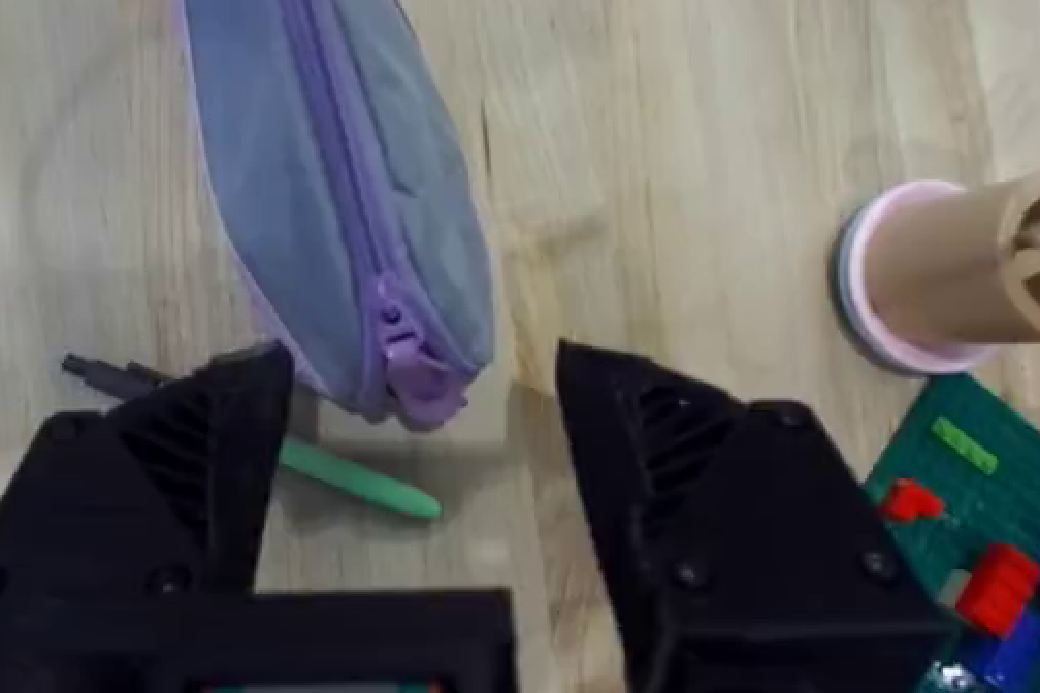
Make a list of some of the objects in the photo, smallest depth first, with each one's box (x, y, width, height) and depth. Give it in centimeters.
- green pen: [281, 435, 161, 85]; 27.6 cm
- pink tape roll: [838, 179, 157, 196]; 30.1 cm
- red toy block: [881, 478, 64, 44]; 30.2 cm

